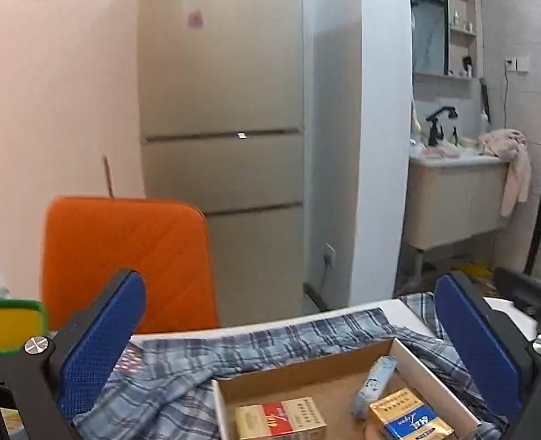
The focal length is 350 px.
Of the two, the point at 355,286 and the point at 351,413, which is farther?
the point at 355,286

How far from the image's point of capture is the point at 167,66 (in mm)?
899

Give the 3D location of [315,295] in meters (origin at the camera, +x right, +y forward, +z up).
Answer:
(0.236, 1.819, -0.409)

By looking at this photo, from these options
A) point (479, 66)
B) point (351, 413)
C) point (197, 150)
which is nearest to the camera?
point (351, 413)

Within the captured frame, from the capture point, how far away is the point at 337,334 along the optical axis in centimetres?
51.0

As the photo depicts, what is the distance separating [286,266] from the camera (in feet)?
4.00

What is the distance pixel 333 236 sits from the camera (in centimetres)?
155.5

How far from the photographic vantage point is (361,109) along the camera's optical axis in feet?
3.93

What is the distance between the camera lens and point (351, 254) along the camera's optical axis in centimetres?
140.4

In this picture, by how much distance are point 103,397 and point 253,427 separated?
0.17 m

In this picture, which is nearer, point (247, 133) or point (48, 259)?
point (48, 259)

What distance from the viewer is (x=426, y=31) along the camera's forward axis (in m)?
1.57

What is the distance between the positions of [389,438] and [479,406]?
0.429 feet

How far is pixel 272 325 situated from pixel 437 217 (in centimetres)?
119.4

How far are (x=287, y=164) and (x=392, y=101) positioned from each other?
0.50 m

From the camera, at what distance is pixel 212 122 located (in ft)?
3.25

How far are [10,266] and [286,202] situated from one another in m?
1.49

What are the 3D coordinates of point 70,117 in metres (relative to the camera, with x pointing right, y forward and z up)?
(-0.895, 1.293, 0.420)

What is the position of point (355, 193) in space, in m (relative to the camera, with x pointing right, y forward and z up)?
(0.333, 1.327, 0.101)

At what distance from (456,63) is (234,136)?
5.023 ft

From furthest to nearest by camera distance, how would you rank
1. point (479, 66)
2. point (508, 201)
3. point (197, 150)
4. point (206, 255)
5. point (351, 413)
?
point (479, 66) > point (508, 201) > point (197, 150) > point (206, 255) > point (351, 413)

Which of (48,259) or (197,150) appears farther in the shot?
(197,150)

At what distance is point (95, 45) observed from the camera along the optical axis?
1.22 metres
